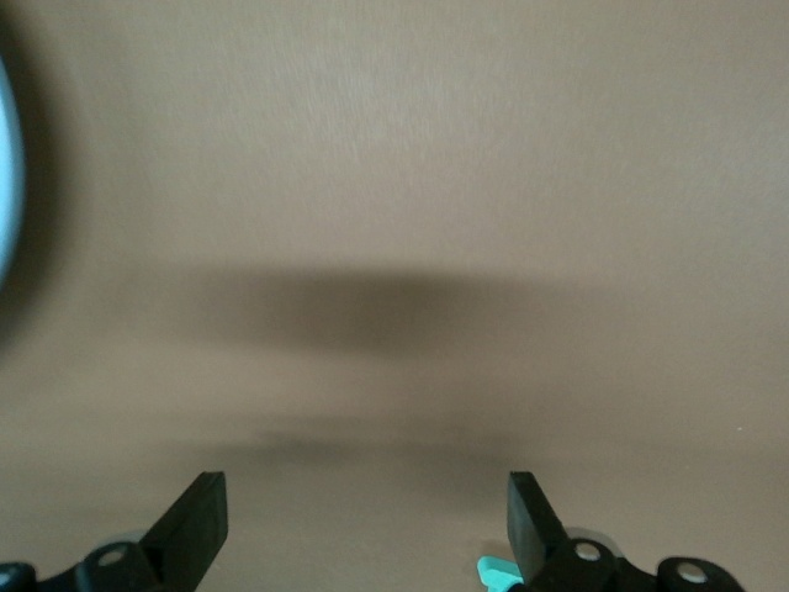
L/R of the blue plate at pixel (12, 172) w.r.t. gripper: left
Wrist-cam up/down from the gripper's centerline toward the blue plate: up
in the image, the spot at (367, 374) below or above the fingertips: above
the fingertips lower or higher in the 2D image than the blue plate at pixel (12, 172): lower
